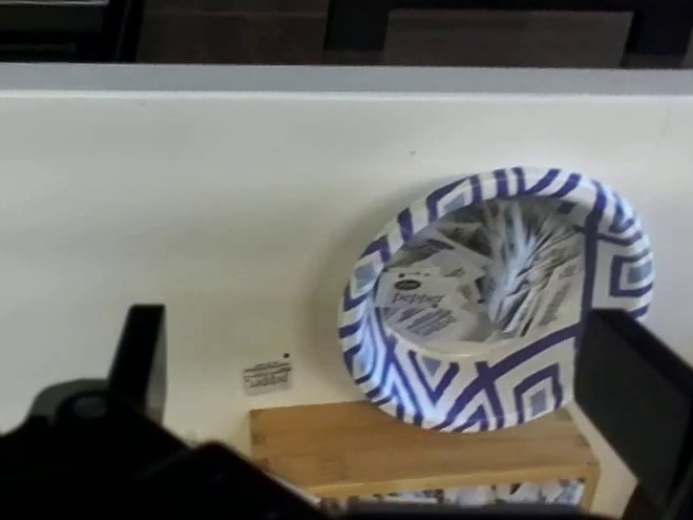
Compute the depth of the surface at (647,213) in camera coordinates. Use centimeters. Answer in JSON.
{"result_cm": 41.3}
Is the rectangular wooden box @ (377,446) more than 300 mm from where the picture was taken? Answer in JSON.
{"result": true}
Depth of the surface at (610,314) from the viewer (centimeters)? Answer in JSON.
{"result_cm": 16.0}
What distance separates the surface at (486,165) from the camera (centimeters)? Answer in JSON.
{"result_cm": 38.0}
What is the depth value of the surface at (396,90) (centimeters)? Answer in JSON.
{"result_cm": 35.7}
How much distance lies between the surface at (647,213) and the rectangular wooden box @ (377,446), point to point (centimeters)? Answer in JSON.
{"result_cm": 18.0}
